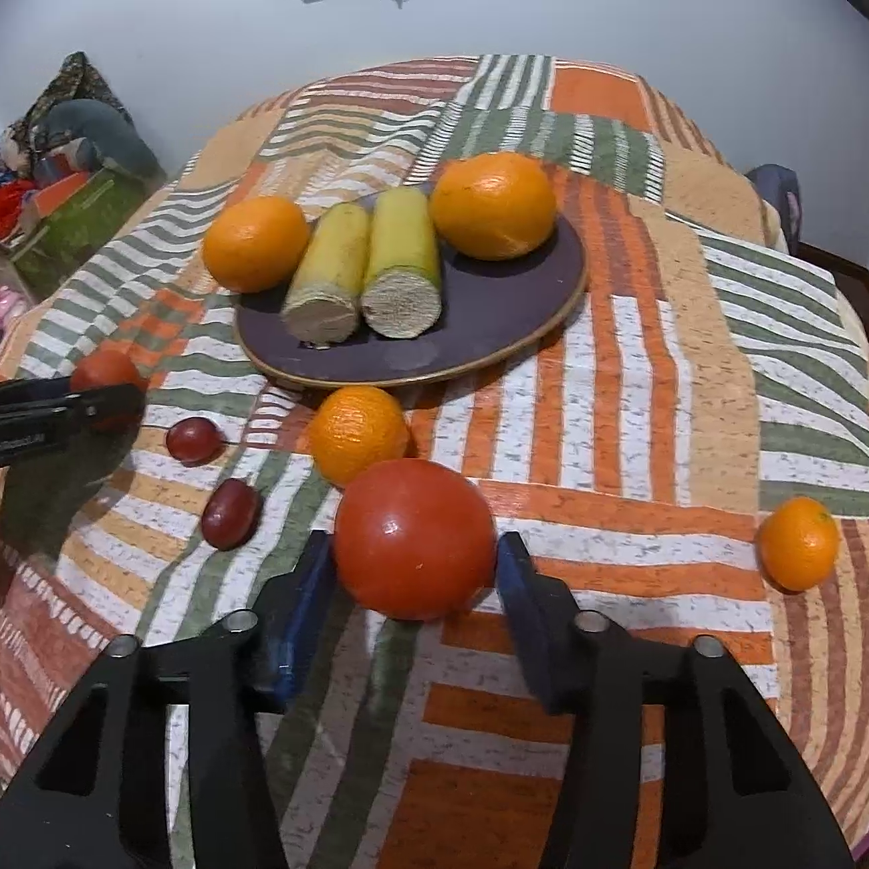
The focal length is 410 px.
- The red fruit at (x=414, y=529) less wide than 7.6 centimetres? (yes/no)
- Yes
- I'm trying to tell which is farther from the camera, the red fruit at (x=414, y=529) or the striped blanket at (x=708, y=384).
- The striped blanket
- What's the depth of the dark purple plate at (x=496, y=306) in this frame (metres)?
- Approx. 0.181 metres
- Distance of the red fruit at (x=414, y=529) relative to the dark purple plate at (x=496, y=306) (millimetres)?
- Approx. 124 millimetres
